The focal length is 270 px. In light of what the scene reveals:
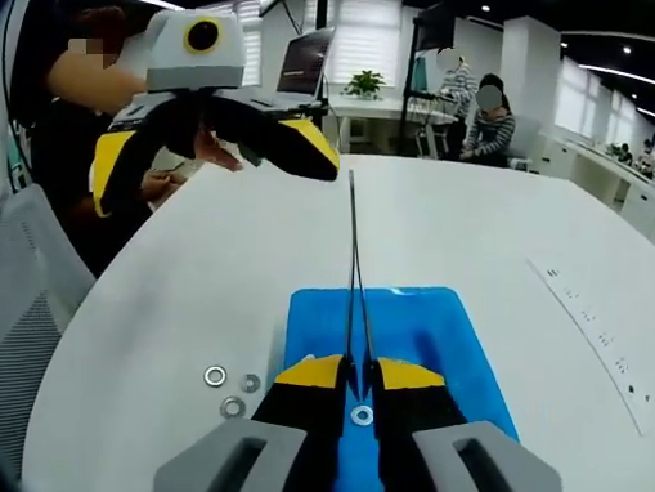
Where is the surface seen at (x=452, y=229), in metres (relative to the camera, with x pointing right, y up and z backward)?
(0.177, 0.022, -0.358)

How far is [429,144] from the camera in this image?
194.4cm

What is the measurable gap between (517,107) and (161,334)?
161.65 inches

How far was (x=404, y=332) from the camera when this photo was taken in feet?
0.681

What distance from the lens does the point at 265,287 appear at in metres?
0.263

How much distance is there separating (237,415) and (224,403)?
0.013 metres

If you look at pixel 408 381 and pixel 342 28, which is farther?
pixel 342 28

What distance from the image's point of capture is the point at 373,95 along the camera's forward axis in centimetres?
264.0

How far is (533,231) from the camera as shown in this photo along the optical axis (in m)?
0.359

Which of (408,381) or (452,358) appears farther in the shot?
(452,358)

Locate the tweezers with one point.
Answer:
[351,269]

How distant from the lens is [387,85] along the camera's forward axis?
3.509 meters

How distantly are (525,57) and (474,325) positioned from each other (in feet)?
13.237

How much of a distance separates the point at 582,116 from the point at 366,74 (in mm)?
4186

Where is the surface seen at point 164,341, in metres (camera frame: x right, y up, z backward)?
(-0.146, -0.084, -0.198)

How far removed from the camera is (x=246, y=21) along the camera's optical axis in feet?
9.739

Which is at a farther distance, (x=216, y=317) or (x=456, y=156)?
(x=456, y=156)

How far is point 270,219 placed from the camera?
374 millimetres
